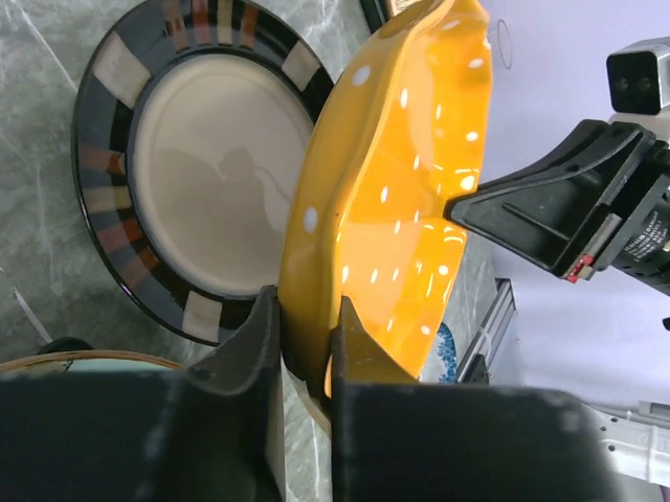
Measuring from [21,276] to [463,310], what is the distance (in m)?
0.556

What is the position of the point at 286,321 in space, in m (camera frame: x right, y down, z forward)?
(-0.014, 0.019, 0.117)

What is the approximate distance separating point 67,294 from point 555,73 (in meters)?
0.644

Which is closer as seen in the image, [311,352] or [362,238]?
[311,352]

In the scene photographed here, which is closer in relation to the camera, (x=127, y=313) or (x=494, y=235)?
(x=127, y=313)

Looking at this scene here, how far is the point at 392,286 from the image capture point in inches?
9.63

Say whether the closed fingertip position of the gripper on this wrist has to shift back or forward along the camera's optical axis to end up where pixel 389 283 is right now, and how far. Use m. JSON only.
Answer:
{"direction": "forward", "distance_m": 0.091}

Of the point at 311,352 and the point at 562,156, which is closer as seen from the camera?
the point at 311,352

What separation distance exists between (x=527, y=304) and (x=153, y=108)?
30.37 inches

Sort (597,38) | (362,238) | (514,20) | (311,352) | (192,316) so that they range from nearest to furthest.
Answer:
(311,352)
(362,238)
(192,316)
(597,38)
(514,20)

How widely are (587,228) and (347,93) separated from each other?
20.3cm

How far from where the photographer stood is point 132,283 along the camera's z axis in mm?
207

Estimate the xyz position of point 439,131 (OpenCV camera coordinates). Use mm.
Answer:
(60, -70, 233)

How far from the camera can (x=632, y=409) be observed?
0.789 m

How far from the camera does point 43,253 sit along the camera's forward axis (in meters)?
0.210

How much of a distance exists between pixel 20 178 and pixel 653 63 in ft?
1.192

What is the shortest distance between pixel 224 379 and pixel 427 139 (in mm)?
194

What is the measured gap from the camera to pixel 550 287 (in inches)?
29.75

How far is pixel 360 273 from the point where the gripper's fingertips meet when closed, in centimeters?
5.9

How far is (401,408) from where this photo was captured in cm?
3.2

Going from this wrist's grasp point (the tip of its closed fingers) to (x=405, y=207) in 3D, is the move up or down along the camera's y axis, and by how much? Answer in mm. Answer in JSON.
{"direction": "up", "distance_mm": 44}

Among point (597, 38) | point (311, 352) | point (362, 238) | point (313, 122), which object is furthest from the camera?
point (597, 38)

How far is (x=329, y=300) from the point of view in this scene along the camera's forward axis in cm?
10.7

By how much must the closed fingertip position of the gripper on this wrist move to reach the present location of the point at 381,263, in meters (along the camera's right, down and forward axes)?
(0.032, -0.013, 0.076)

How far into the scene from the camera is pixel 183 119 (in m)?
0.244

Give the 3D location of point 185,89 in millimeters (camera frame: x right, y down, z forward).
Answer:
(-89, -98, 244)

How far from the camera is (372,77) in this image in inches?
4.65
